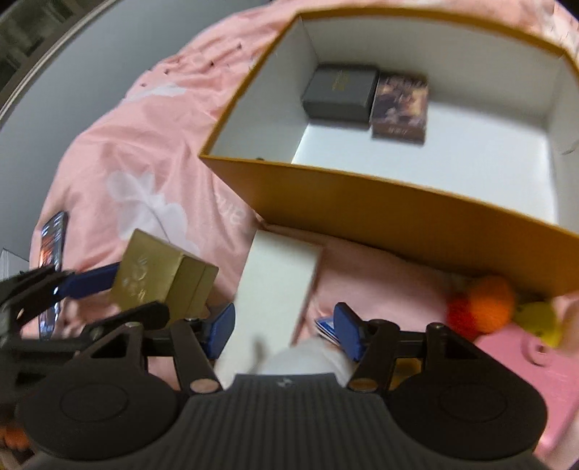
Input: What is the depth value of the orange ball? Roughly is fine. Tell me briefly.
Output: 15 centimeters from the camera.
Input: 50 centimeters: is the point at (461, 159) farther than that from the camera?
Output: No.
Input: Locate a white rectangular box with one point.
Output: (279, 275)
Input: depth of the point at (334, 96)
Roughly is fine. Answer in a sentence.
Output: I'd estimate 25 centimeters.
